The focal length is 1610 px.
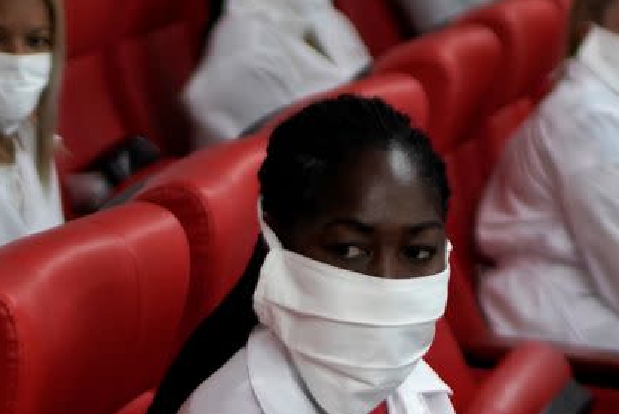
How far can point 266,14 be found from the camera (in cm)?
454

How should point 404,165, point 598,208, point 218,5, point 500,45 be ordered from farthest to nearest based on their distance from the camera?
point 218,5, point 500,45, point 598,208, point 404,165

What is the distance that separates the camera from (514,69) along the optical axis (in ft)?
12.8

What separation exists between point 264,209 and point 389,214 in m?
0.15

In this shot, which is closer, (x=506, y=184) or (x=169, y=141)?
(x=506, y=184)

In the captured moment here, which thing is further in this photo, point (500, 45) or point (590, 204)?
point (500, 45)

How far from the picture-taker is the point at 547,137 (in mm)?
3290

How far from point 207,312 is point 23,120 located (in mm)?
941

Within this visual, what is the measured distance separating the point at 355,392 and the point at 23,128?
1439 mm

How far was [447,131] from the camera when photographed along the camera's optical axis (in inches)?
132

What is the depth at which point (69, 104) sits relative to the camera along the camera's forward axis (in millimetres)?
4478

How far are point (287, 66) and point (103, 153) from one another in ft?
2.09

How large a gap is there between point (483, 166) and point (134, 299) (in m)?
2.03

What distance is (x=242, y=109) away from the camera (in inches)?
177

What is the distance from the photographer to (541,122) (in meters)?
3.33

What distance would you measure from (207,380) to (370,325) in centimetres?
18

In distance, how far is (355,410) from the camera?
1705mm

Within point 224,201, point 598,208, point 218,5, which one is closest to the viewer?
point 224,201

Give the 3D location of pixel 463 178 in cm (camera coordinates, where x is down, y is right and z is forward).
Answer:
(-6, 34, 360)

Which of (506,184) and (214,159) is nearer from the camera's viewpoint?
(214,159)

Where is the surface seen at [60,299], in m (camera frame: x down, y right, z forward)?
(0.09, -0.26, 1.65)

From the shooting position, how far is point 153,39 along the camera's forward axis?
16.4 ft

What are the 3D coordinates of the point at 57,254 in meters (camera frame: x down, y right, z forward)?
(0.05, -0.27, 1.70)
